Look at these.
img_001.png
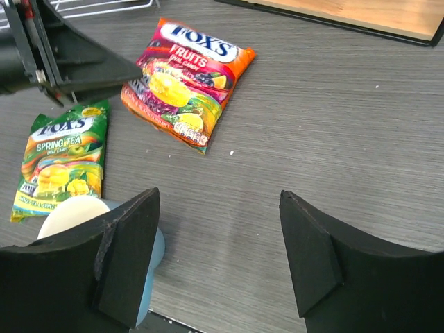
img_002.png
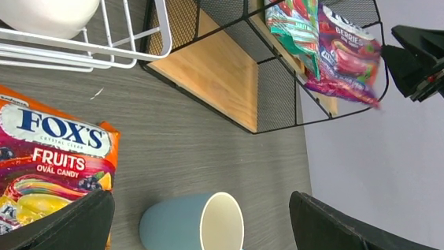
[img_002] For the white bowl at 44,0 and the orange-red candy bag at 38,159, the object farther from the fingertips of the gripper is the white bowl.
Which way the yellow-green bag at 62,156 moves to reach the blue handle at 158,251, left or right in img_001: right.
